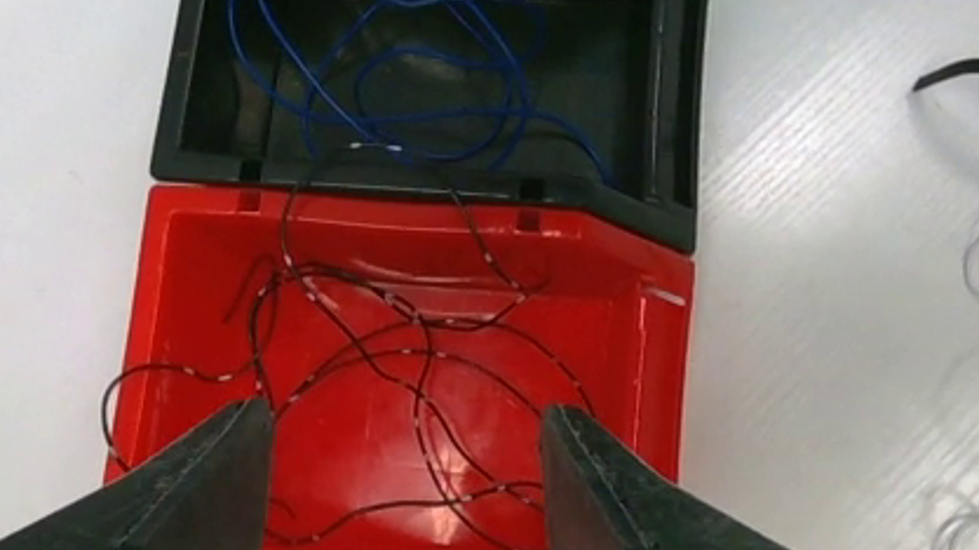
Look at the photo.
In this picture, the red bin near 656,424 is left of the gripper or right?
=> right
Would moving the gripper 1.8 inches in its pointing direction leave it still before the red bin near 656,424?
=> yep
